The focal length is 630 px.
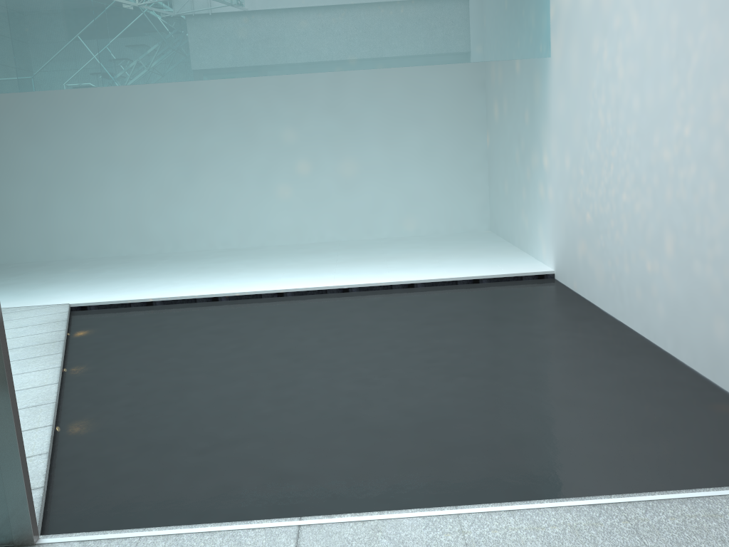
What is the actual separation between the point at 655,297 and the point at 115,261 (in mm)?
5420

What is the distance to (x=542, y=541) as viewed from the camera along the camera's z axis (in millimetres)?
1627

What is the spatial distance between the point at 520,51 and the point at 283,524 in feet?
12.5

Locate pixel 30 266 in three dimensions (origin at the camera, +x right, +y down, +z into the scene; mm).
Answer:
(-3556, 161, 6713)

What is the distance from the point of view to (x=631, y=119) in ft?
10.9

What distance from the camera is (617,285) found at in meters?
3.65

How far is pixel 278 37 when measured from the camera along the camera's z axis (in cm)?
450

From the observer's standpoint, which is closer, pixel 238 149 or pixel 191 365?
pixel 191 365

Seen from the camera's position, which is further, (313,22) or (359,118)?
(359,118)

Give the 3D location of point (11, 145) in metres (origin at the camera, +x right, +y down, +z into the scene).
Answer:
(-3.82, -1.15, 6.83)

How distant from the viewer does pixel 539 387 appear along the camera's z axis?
2762 mm

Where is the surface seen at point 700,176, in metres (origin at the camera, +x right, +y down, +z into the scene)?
(1.43, -0.32, 2.70)

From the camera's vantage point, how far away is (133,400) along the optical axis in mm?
2927

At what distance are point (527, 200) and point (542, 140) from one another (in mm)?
674

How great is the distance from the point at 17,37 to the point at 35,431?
3179 millimetres

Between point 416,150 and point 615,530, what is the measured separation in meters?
5.58

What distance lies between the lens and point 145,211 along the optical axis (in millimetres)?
6974

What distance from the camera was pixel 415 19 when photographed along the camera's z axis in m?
4.50

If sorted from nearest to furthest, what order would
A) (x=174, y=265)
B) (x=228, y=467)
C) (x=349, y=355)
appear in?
1. (x=228, y=467)
2. (x=349, y=355)
3. (x=174, y=265)

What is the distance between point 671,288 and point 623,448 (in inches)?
44.0

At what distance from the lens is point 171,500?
205 cm

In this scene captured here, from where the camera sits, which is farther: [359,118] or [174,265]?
[359,118]

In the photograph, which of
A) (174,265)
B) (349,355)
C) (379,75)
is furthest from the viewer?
(379,75)
